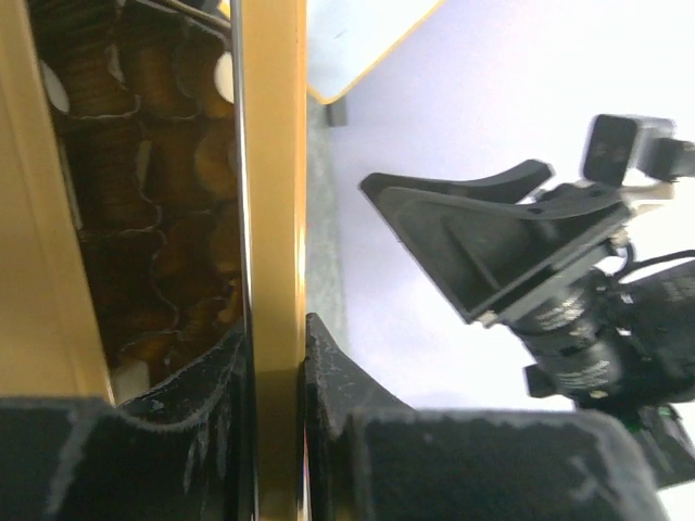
the spot at (x=292, y=131) depth (mm): 83
the spot at (x=261, y=85) or the spot at (x=21, y=391) in front: spot at (x=261, y=85)
lens-to-spot at (x=603, y=125) distance (mm): 295
the spot at (x=245, y=455) depth value (mm): 93
distance to the spot at (x=508, y=386) minus distance to the spot at (x=116, y=24) (mm): 560
